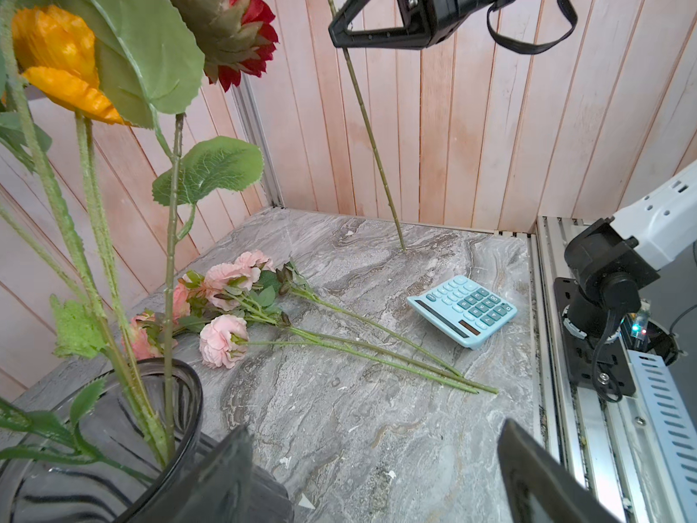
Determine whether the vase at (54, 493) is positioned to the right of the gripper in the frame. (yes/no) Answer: no
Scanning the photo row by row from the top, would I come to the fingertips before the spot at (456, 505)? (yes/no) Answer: yes
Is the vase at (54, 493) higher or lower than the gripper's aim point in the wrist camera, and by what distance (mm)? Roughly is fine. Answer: down 76
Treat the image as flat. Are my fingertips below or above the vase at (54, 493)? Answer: above
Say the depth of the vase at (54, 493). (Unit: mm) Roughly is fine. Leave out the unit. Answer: 149
